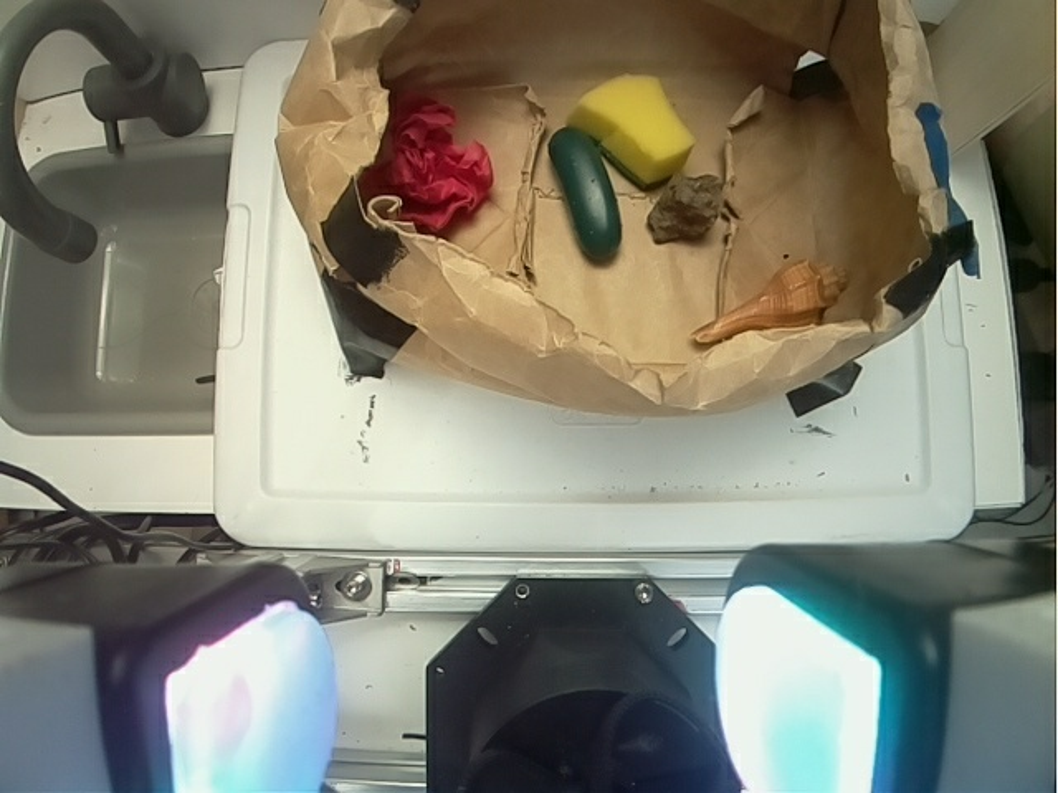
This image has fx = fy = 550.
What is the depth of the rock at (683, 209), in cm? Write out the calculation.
Actual size ≈ 3.4 cm
Edge pixels: (652, 209), (719, 209)
Size in the image = 719 - 652 = 67 px
Distance from the camera = focal length × actual size / size in the image = 550 × 3.4 / 67 = 27.9 cm
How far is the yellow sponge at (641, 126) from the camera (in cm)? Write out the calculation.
Actual size ≈ 5.8 cm
Edge pixels: (597, 88), (683, 163)
Size in the image = √((683 - 597)² + (163 - 88)²) = 114 px
Distance from the camera = focal length × actual size / size in the image = 550 × 5.8 / 114 = 28.0 cm
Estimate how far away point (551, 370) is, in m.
0.18
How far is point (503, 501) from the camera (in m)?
0.28
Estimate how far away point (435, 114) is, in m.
0.26
